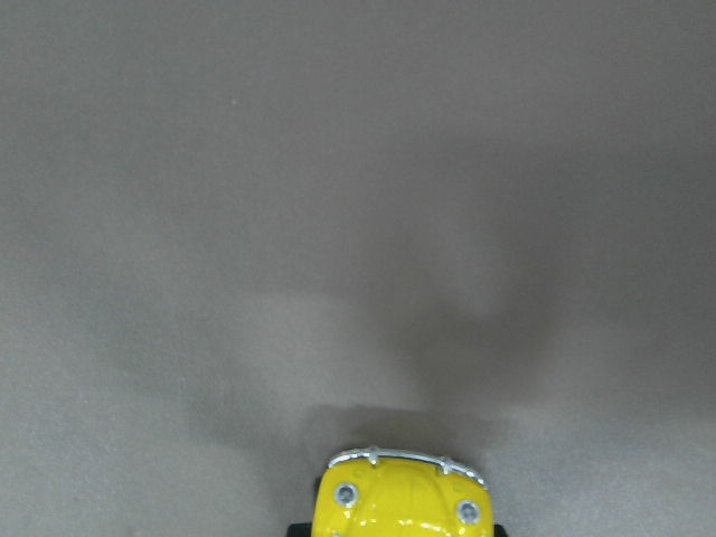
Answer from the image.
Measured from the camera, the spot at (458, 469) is 14.0 cm away.
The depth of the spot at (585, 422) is 14.7 cm.
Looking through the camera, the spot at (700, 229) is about 13.3 cm away.
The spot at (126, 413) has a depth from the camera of 14.8 cm.
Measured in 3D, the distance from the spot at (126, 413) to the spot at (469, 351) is 9.8 cm.
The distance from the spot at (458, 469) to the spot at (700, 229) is 8.9 cm.
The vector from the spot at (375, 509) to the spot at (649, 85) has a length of 12.3 cm.
